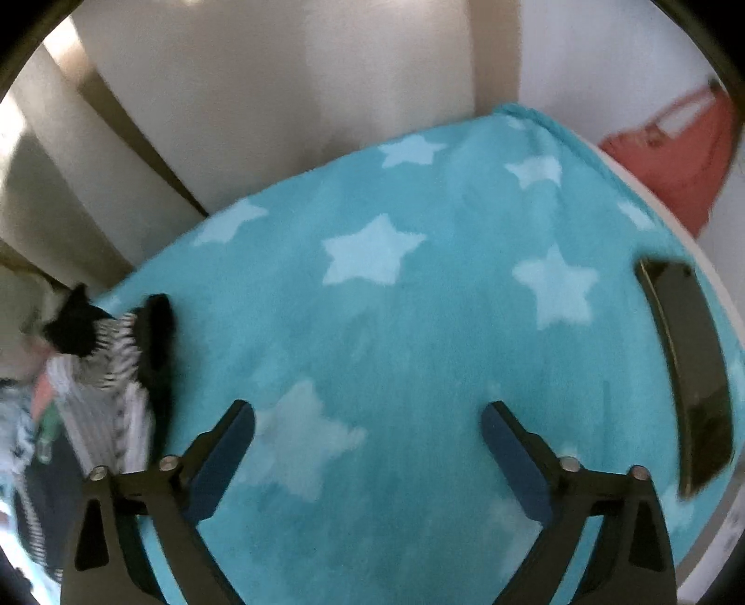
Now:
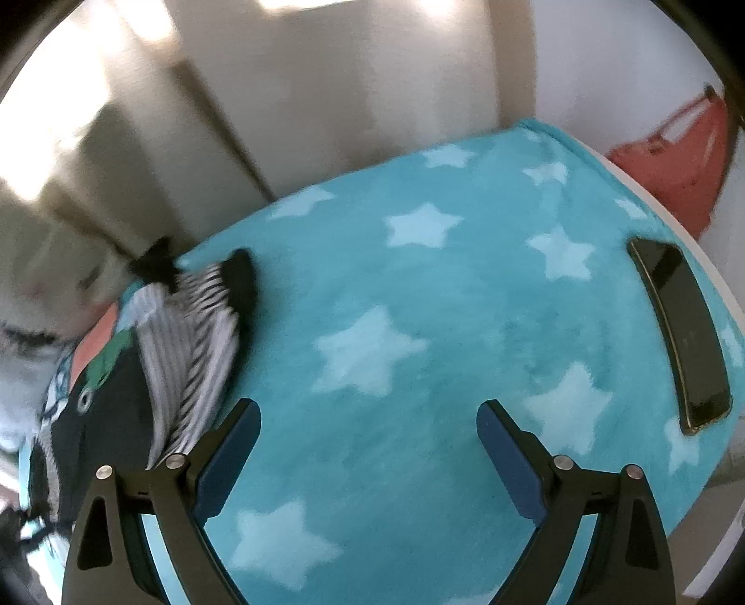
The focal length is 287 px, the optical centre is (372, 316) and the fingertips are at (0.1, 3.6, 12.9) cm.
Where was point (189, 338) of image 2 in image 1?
[109, 409]
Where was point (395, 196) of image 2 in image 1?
[341, 208]
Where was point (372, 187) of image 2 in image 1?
[313, 197]
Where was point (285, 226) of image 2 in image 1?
[205, 259]
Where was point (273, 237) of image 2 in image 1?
[190, 276]
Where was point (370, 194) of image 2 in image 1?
[310, 208]
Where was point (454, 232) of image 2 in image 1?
[414, 260]
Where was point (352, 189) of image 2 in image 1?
[289, 201]
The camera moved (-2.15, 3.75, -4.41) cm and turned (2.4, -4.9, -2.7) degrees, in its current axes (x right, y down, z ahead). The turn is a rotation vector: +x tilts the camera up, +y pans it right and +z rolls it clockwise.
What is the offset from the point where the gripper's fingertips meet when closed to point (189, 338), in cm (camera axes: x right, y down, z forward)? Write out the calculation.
In image 1: (109, 409)
Lens distortion: too large to triangulate
Depth by eye ≈ 16.6 cm
Right of the camera ≈ -12.4 cm
Down from the camera ≈ 1.5 cm
From the fingertips = (right, down, depth) − fingertips = (-12.4, 1.5, 16.6) − (0.1, 3.6, 12.9) = (-12.5, -2.1, 3.7) cm
Between the fingers? no
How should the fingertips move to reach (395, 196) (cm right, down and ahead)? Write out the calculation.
In image 1: (341, 208)
Lens distortion: too large to triangulate
Depth by eye ≈ 21.8 cm
Right of the camera ≈ 1.9 cm
Down from the camera ≈ -9.8 cm
From the fingertips = (right, down, depth) − fingertips = (1.9, -9.8, 21.8) − (0.1, 3.6, 12.9) = (1.8, -13.4, 8.9) cm
Between the fingers? no
